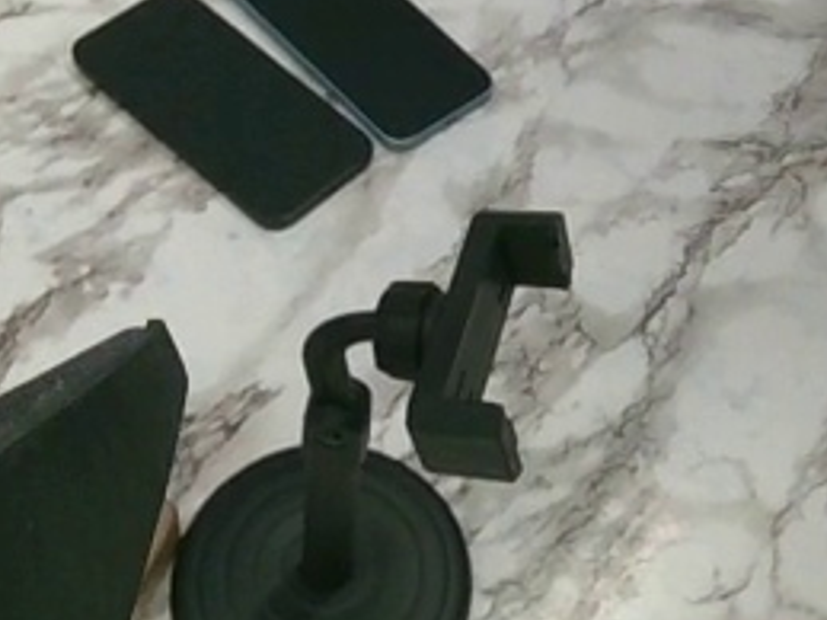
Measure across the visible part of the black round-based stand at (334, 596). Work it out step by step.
Real size: about 10.8 cm
Edge pixels: (174, 596), (467, 596)
Size in pixels = 467 - 174 = 293 px
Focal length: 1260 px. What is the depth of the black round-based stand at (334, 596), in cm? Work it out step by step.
Distance from the camera = focal length * real size / size in pixels = 1260 * 10.8 / 293 = 46.4 cm
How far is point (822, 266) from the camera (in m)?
0.62
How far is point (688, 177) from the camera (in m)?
0.64
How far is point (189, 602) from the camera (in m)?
0.45
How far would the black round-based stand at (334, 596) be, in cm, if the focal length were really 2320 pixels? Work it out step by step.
Distance from the camera = focal length * real size / size in pixels = 2320 * 10.8 / 293 = 85.5 cm
